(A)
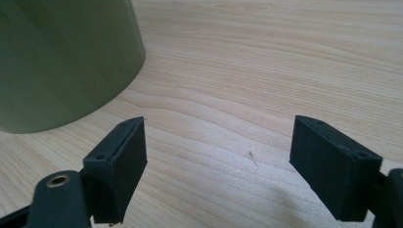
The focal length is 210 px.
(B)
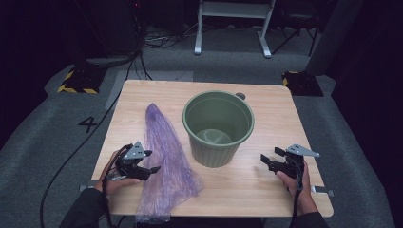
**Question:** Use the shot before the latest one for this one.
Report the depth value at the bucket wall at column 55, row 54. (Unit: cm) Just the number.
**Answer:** 13.5

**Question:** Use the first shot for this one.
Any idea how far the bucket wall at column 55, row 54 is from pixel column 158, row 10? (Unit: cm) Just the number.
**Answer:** 20.1

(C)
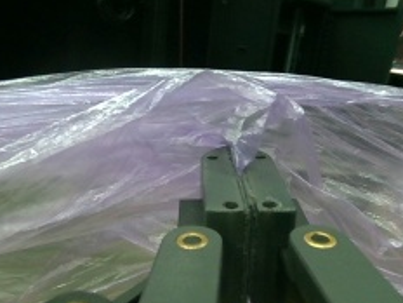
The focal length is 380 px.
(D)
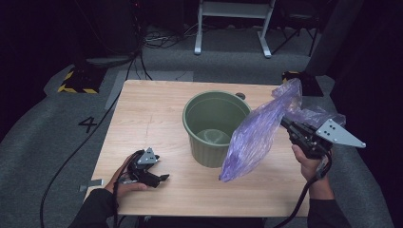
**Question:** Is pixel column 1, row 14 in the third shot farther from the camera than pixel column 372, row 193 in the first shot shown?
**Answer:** Yep

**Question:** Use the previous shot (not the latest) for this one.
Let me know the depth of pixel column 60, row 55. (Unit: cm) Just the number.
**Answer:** 143.5

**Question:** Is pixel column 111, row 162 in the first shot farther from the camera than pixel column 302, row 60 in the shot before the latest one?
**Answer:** Nope

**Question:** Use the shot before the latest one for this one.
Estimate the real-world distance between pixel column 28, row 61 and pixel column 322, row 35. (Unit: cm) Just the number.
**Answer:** 149.7

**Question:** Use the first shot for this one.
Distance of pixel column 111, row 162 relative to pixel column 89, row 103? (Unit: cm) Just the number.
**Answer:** 12.8

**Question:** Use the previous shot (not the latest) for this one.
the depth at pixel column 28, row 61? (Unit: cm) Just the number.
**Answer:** 136.9

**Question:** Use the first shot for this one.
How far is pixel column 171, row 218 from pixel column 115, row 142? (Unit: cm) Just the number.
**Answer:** 6.3

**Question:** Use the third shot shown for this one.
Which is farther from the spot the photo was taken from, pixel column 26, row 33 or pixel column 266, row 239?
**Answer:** pixel column 26, row 33

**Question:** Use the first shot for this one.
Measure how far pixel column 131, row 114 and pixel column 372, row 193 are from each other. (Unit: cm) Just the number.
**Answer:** 15.2

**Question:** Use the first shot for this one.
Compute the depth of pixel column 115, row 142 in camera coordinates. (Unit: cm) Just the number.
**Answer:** 7.3

